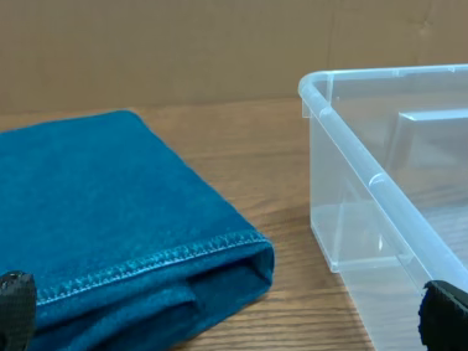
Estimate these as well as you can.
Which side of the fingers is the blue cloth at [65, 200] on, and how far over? Left 12.9 centimeters.
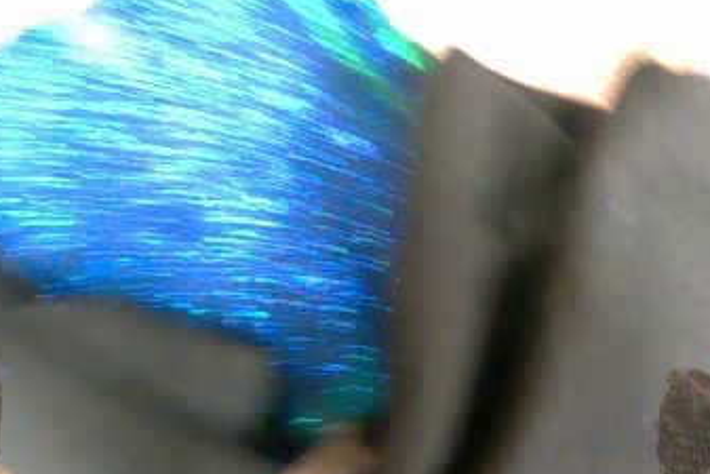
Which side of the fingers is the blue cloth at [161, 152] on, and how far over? Left 6.4 centimeters.
